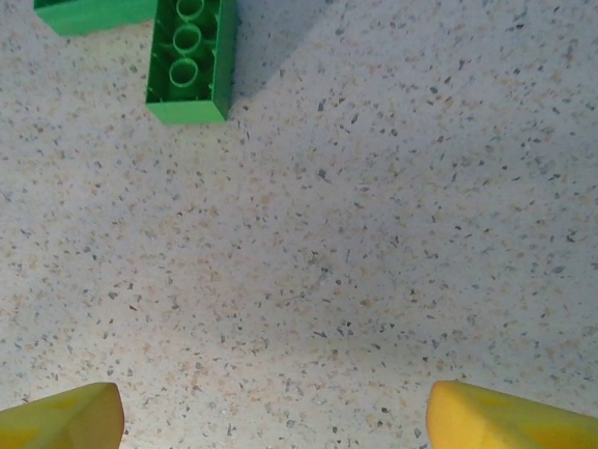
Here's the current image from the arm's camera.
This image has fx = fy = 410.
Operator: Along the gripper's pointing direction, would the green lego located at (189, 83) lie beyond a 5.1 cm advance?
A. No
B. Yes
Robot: B
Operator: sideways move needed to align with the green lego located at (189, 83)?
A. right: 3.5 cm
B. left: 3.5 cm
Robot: B
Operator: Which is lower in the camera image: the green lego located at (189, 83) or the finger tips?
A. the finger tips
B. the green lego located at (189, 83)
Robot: A
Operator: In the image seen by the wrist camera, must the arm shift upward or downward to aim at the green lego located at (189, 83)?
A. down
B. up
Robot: B
